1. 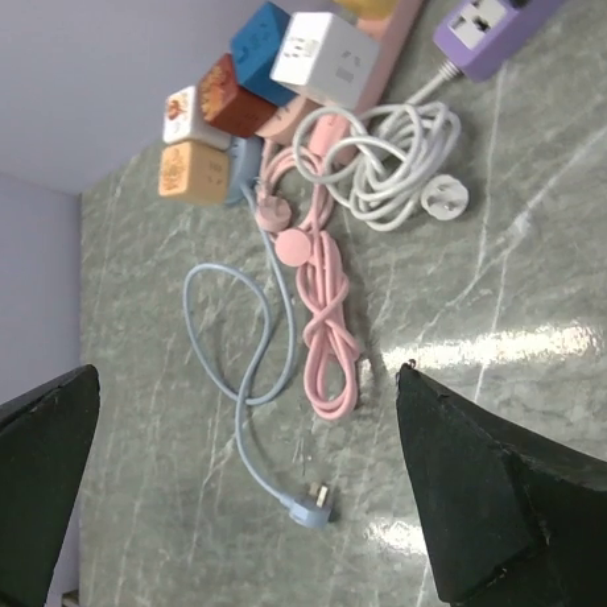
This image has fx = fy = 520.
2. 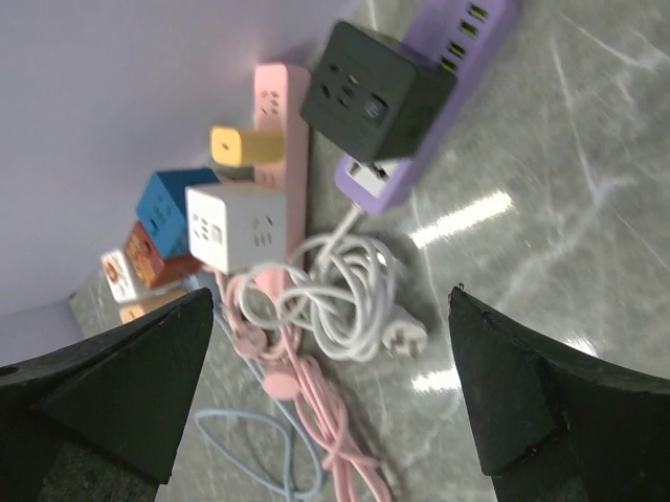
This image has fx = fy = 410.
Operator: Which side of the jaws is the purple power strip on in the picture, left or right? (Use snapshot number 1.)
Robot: right
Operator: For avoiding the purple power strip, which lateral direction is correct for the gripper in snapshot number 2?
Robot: left
